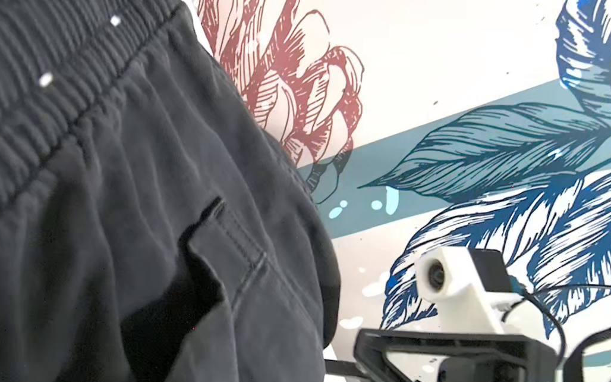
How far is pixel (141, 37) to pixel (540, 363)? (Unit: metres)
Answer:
0.217 metres
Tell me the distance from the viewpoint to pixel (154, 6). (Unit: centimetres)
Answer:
13.9 centimetres
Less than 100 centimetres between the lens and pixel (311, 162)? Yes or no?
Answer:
yes
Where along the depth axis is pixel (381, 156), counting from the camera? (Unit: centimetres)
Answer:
42.8 centimetres
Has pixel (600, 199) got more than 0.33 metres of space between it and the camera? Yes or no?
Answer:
yes
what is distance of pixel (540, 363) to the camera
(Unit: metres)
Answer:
0.212 metres
